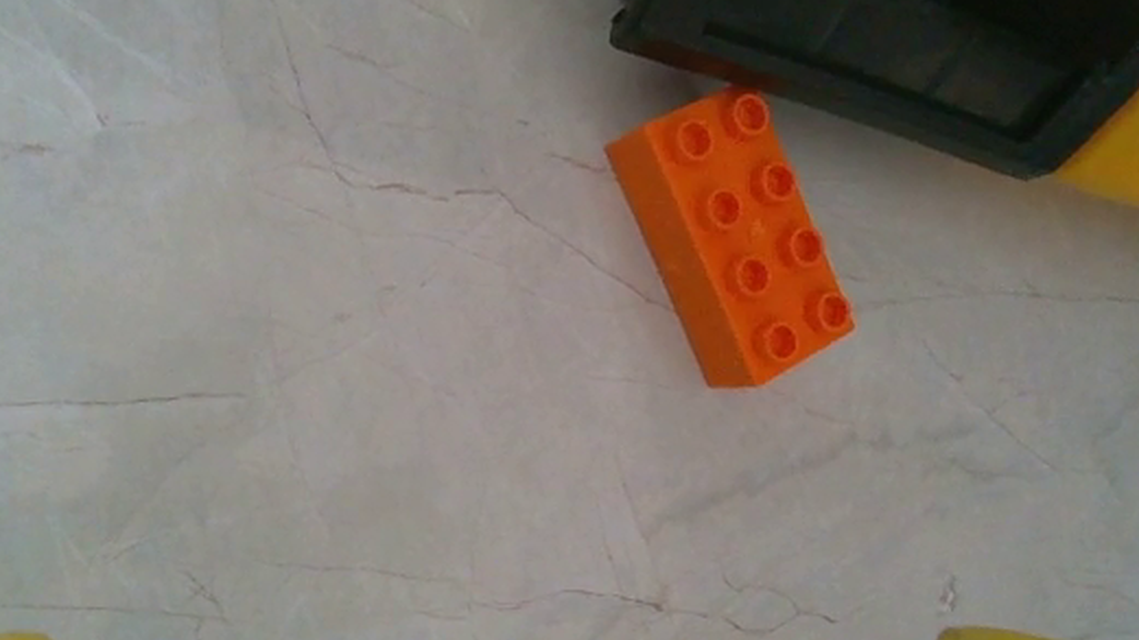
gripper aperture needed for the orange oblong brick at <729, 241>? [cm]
around 3.6 centimeters
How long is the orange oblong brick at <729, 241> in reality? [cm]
around 6.2 centimeters
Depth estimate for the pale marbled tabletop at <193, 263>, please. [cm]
around 17.0 centimeters
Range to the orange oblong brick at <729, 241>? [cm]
around 19.0 centimeters
